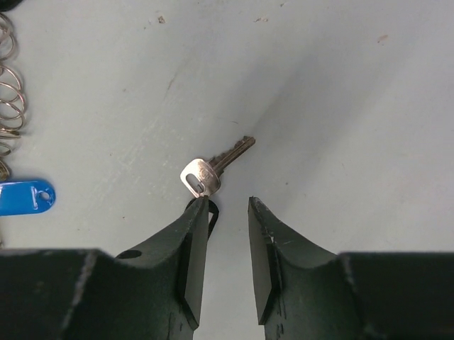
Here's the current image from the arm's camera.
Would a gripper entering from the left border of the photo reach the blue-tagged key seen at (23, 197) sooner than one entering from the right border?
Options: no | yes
yes
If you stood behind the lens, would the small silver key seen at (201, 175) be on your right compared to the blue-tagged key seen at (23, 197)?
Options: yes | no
yes
